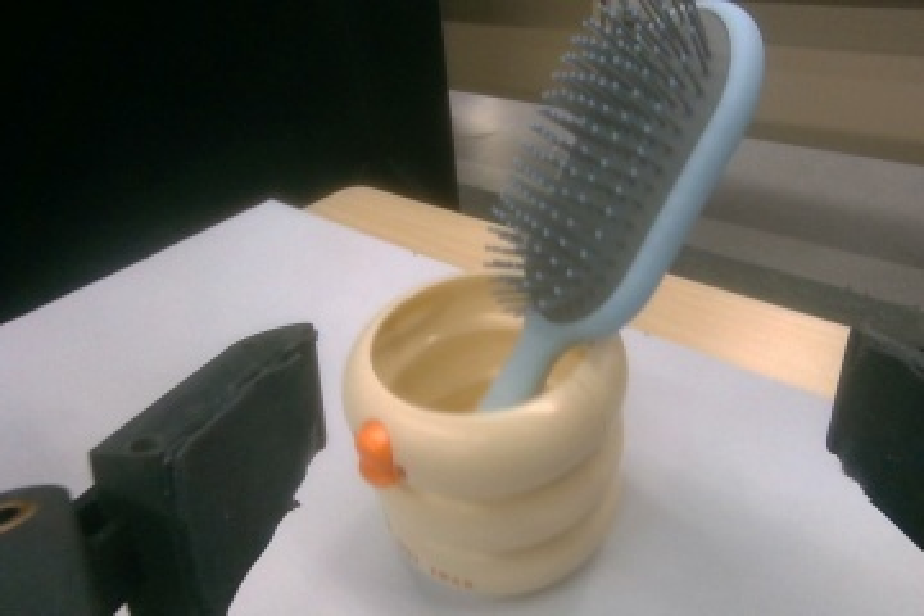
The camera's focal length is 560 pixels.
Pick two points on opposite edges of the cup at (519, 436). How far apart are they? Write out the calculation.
Real span ≈ 9.8 cm
Endpoints: (349, 425), (623, 444)
Apparent span = sqrt((623 - 349)^2 + (444 - 425)^2) = 275 px
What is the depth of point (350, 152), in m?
1.461
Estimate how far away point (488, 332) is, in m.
0.246
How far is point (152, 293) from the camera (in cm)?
42.2
